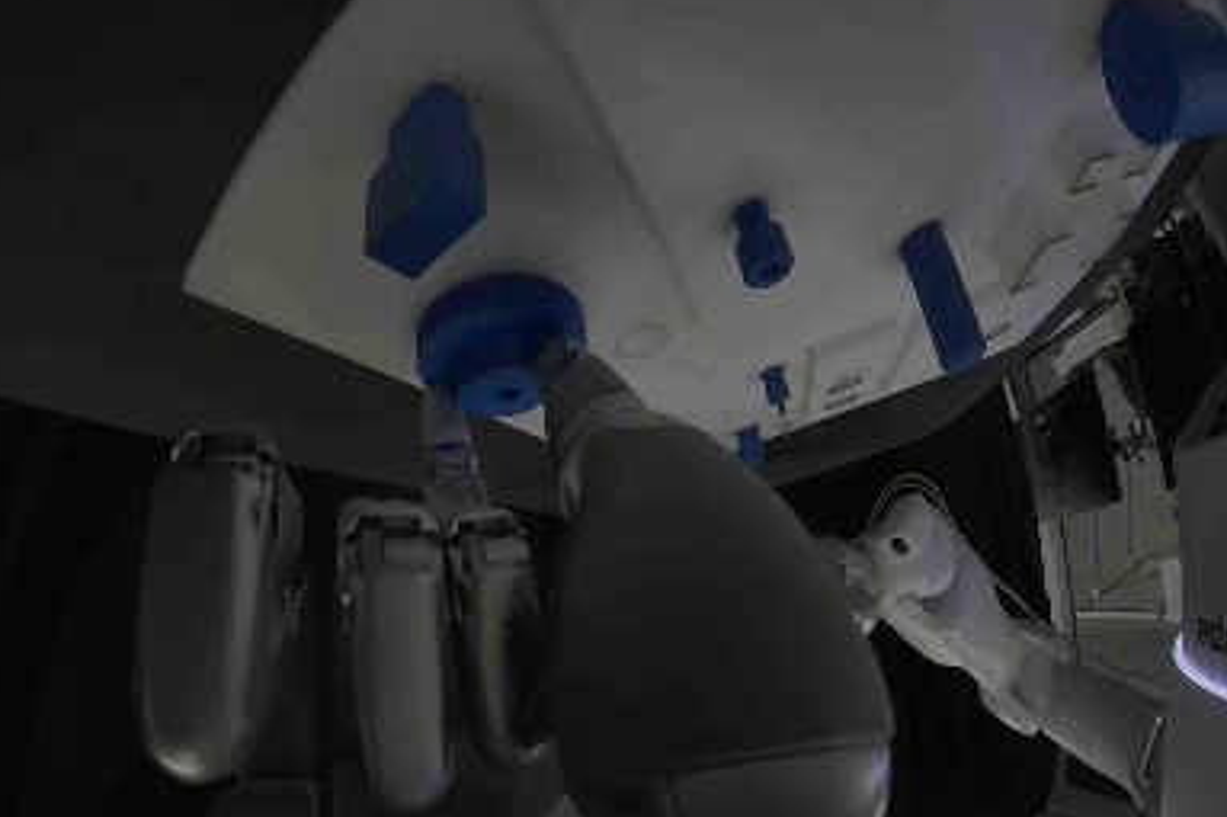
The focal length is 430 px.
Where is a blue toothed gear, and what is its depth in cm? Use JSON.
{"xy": [485, 334], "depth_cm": 13.3}
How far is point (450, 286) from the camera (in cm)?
12.6
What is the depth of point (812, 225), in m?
0.10
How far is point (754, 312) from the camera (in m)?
0.14
